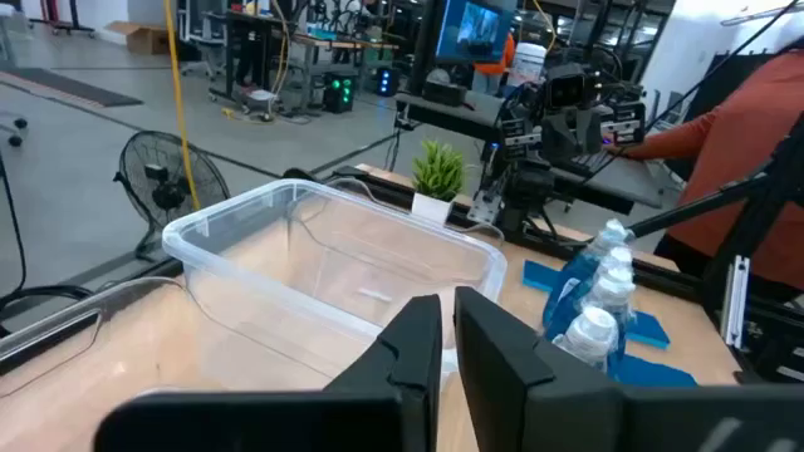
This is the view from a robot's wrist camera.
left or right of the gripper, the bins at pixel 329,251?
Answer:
left
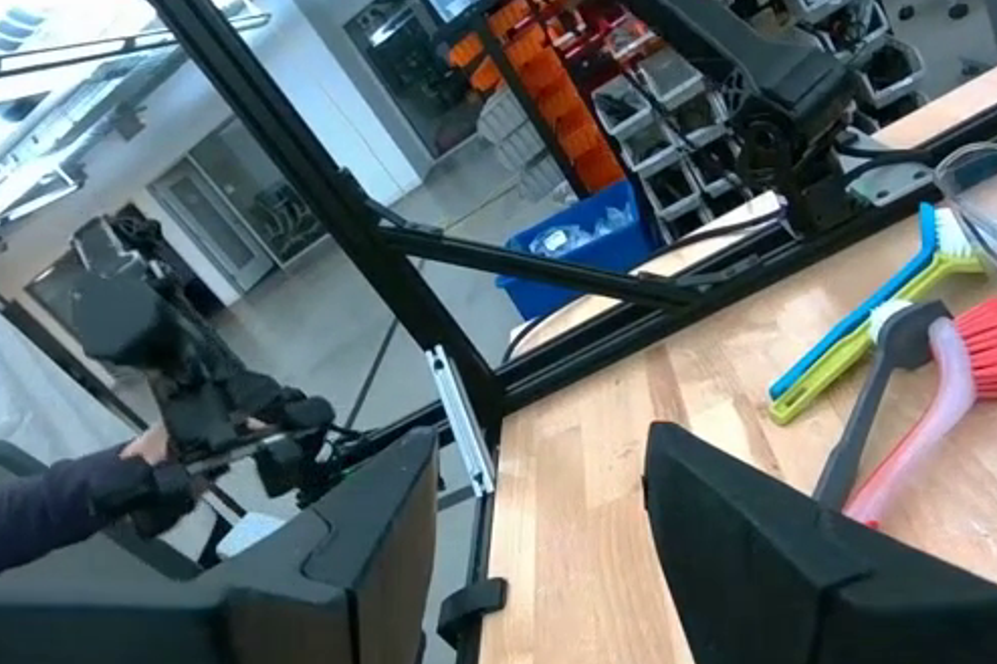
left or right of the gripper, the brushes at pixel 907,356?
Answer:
right
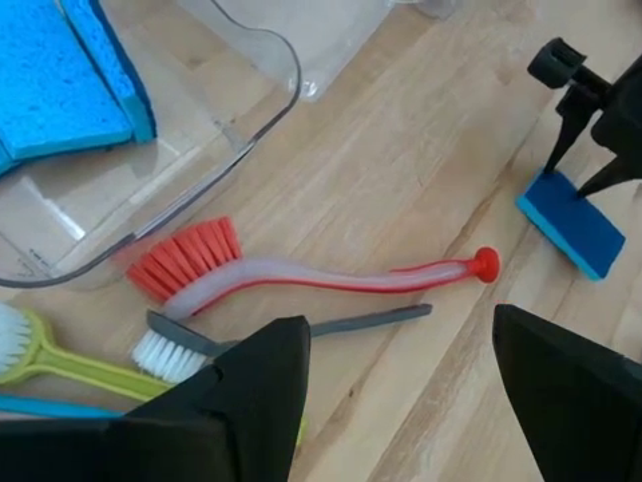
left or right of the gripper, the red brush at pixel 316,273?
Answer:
left
